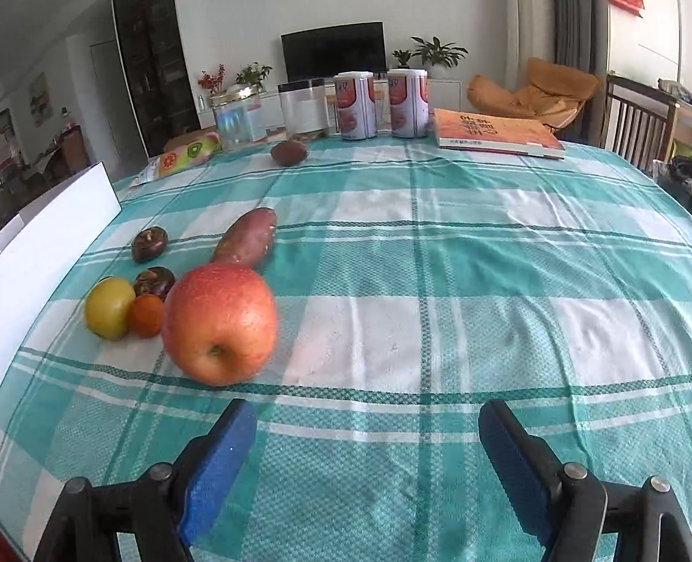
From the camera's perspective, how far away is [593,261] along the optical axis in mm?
224

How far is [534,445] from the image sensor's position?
0.071 metres

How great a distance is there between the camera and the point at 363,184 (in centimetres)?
37.2

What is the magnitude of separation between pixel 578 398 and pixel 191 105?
3.502m

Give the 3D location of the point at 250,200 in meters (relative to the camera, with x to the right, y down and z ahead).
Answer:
(-0.115, -0.098, 0.380)

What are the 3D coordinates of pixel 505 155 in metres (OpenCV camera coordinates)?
(0.231, -0.192, 0.424)

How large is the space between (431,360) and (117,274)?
0.335 m

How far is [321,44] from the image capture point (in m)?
2.296

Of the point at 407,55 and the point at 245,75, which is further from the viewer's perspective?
the point at 245,75

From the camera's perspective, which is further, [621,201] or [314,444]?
[621,201]

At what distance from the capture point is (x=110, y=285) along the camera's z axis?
0.210 meters

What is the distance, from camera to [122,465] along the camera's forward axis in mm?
137

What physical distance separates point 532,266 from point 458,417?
0.143 metres

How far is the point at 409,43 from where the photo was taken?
86.80 inches

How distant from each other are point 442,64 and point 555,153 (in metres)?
2.464

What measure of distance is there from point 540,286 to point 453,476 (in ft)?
0.503

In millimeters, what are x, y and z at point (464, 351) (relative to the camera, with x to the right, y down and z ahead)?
(68, 39, 178)

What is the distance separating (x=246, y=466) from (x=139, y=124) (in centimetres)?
387.0

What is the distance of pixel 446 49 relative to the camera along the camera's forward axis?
2158mm

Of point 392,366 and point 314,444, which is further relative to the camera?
point 392,366

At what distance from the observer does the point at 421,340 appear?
189mm

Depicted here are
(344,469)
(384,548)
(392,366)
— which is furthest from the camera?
(392,366)

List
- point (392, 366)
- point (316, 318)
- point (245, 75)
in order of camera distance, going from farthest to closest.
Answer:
point (245, 75), point (316, 318), point (392, 366)
